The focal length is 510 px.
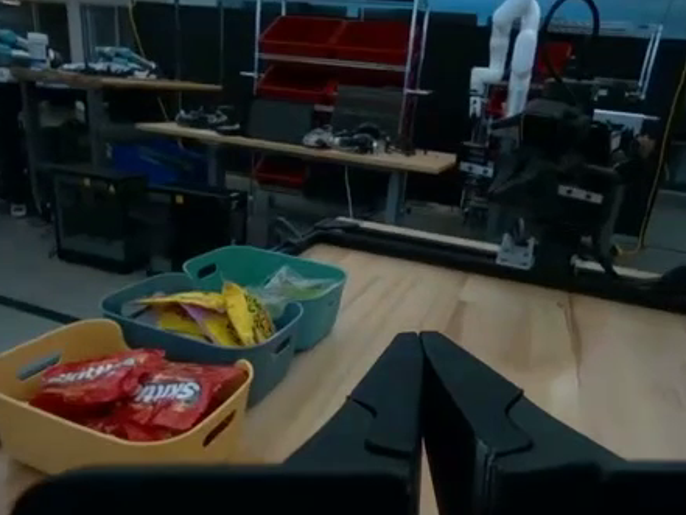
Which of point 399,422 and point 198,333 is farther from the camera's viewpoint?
point 198,333

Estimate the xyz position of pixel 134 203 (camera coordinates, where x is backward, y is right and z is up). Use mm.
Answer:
(-2726, -1100, 286)

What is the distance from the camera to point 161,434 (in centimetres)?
29.5

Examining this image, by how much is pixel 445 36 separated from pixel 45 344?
11.128 ft

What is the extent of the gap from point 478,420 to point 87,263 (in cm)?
314.8

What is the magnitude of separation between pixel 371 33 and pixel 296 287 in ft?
10.377

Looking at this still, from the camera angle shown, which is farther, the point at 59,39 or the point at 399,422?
the point at 59,39

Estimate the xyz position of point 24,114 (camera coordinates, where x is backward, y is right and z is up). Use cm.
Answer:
(-330.2, -202.3, 90.8)

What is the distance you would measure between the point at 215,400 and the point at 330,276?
0.239m

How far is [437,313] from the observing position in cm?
59.0

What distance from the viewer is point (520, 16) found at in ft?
8.466

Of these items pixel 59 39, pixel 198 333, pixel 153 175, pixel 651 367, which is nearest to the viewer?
pixel 198 333

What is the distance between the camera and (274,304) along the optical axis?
1.498 feet

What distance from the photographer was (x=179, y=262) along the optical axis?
263.8cm

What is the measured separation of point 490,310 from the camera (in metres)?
0.613

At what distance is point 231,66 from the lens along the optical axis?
386.5 centimetres

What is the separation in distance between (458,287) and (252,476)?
665 millimetres

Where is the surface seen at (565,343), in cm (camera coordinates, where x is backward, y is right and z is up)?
(-54.3, 24.6, -9.5)

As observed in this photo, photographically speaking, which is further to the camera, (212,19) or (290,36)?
(212,19)

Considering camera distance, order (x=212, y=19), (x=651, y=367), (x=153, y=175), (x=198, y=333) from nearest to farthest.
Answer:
(x=198, y=333)
(x=651, y=367)
(x=153, y=175)
(x=212, y=19)

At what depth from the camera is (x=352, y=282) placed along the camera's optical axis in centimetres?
66.7

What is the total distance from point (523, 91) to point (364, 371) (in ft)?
7.973

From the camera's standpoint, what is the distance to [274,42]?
11.345 feet
